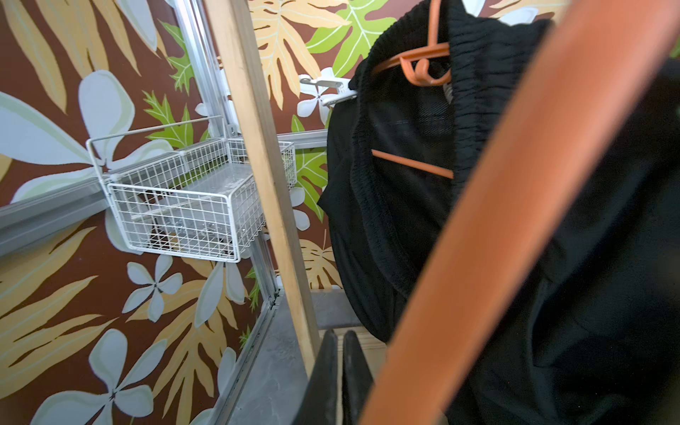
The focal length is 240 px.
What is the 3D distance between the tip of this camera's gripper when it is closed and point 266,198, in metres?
0.15

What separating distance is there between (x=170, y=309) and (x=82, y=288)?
13.5cm

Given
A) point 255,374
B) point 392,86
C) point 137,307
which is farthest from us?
point 255,374

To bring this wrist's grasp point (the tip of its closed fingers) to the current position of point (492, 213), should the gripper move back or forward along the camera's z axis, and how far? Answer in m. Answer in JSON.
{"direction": "back", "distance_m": 0.045}

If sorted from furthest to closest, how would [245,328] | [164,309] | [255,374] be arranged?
1. [245,328]
2. [255,374]
3. [164,309]

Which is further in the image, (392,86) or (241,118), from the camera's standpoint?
(392,86)

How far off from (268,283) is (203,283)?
0.24 m

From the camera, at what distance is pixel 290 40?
1.461ft

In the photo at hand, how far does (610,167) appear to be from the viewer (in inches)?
4.76

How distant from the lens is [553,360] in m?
0.17

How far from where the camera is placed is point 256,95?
0.19 metres

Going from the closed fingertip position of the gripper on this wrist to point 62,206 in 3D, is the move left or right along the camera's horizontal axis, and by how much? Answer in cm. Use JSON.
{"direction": "left", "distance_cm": 27.6}

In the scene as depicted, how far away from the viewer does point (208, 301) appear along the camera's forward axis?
1.555 ft

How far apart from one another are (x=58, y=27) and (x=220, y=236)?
0.895 ft

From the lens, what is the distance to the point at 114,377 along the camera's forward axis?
0.30 meters

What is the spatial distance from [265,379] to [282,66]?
580 mm

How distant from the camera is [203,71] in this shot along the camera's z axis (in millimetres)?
470

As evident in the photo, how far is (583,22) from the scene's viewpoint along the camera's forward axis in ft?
0.14

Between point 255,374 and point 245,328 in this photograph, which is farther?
point 245,328

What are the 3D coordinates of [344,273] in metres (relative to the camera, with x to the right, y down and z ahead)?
(0.011, 0.102, 0.414)

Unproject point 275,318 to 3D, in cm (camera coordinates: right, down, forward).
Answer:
(-16.0, 25.7, 60.5)

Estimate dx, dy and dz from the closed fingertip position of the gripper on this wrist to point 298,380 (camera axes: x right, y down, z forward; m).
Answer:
(-0.078, 0.259, 0.369)

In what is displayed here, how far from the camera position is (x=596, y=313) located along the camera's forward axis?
14.0cm

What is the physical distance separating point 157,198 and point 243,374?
404mm

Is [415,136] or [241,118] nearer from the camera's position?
[241,118]

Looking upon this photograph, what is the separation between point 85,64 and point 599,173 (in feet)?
1.59

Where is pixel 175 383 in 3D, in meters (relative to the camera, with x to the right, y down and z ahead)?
(-0.267, 0.265, 0.390)
